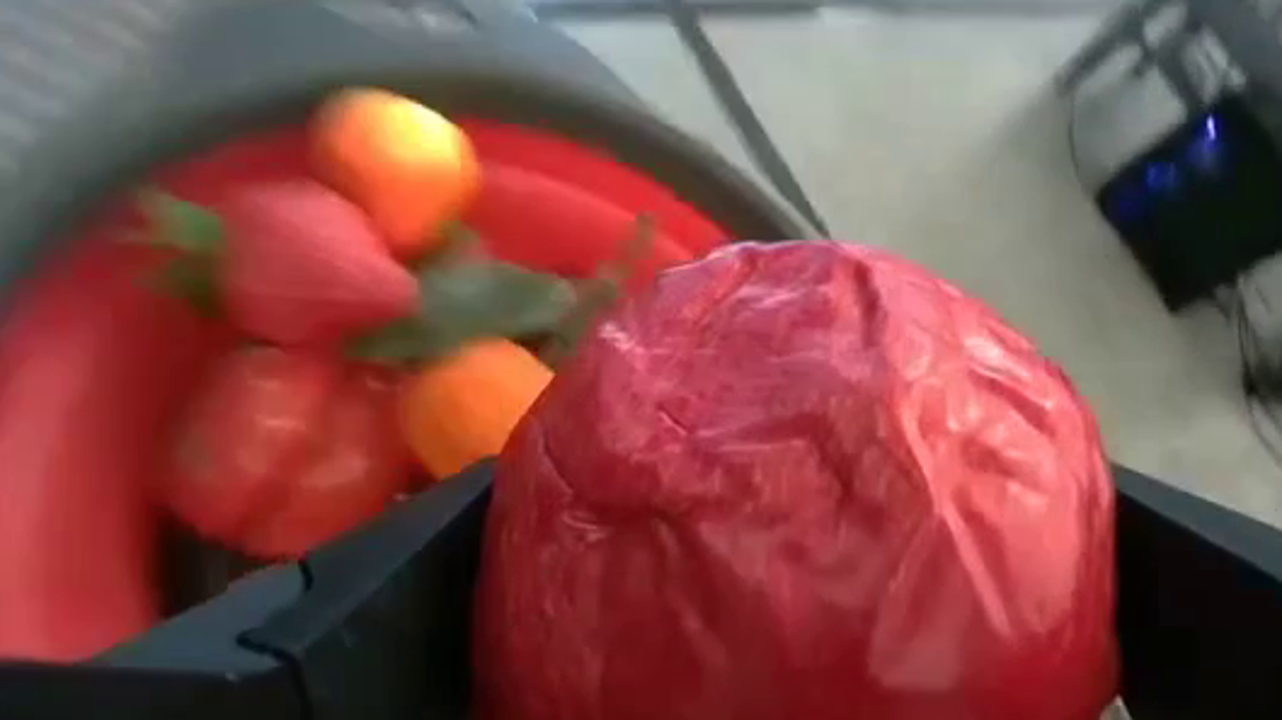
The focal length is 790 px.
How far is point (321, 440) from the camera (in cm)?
16.3
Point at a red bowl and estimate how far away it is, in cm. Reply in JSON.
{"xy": [98, 352], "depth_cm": 15.1}
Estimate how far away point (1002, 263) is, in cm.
201.2
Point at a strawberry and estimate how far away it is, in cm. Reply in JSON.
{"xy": [308, 272], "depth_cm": 15.7}
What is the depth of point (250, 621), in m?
0.06
